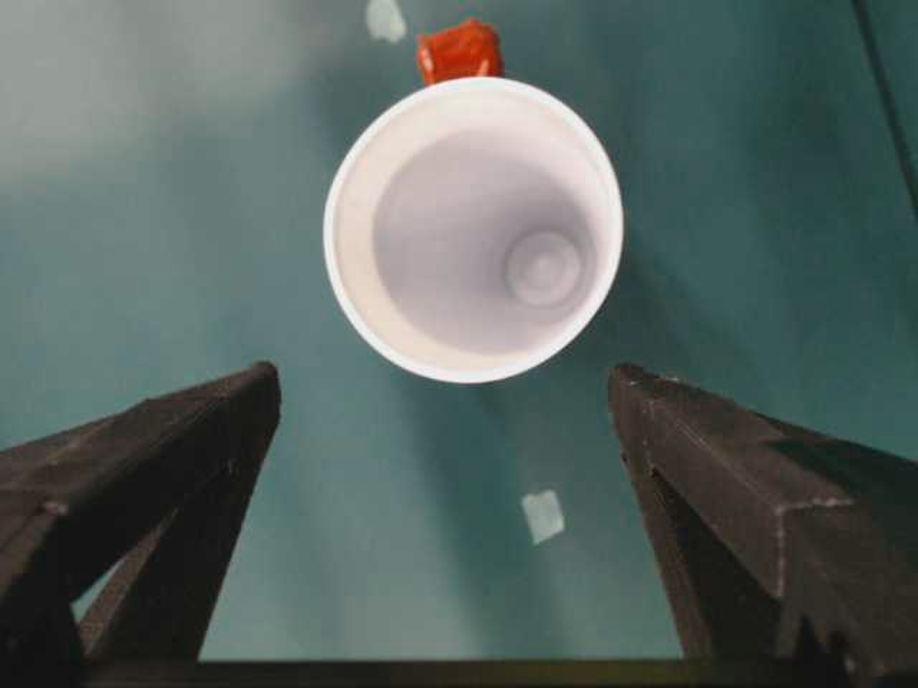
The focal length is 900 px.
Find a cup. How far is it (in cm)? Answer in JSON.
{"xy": [474, 230], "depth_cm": 28.7}
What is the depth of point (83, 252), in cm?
33.2
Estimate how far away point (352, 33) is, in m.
0.317
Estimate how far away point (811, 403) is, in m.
0.308
